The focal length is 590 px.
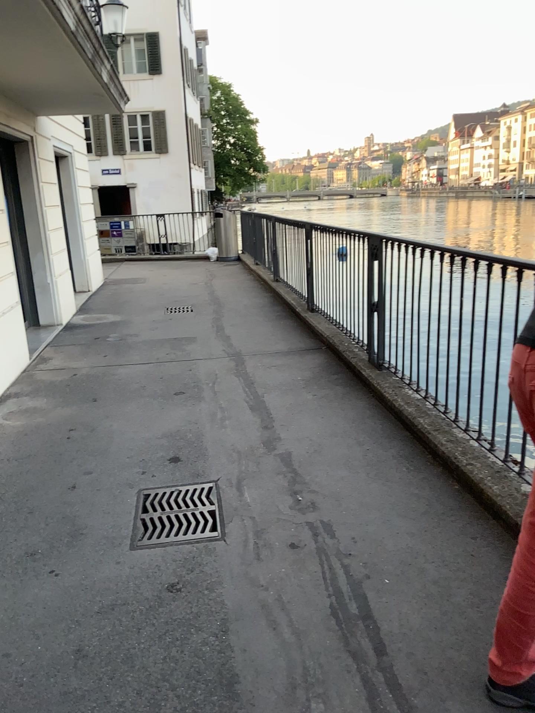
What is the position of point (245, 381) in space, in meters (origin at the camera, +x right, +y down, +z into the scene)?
(-0.19, 0.22, 4.70)

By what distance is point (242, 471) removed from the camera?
3262 millimetres

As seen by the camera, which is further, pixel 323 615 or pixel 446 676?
pixel 323 615

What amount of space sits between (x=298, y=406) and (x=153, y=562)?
6.18 ft

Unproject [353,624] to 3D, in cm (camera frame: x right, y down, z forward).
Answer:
(30, 94, 206)

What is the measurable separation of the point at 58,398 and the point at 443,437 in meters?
2.86

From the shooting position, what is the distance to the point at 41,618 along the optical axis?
2166mm

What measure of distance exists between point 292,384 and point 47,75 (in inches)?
121

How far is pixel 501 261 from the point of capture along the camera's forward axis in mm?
2721

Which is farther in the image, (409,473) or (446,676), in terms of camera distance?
(409,473)

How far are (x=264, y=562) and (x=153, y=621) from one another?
515mm

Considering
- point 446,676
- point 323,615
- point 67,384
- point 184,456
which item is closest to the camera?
point 446,676

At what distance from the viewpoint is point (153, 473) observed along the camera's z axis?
3.27 meters

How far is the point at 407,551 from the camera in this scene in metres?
2.46

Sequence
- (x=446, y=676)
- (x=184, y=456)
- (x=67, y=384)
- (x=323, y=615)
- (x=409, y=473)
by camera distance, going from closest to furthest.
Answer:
1. (x=446, y=676)
2. (x=323, y=615)
3. (x=409, y=473)
4. (x=184, y=456)
5. (x=67, y=384)

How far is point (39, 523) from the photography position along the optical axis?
2.80 metres

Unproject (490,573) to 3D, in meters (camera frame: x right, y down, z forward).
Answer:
(0.86, 0.85, 2.29)

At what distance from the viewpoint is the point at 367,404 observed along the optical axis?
4227 mm

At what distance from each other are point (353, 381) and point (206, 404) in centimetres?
124

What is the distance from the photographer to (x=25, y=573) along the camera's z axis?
2424mm

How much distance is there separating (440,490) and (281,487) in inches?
31.3

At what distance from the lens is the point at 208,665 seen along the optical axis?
6.25 feet

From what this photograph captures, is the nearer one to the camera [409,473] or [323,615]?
[323,615]
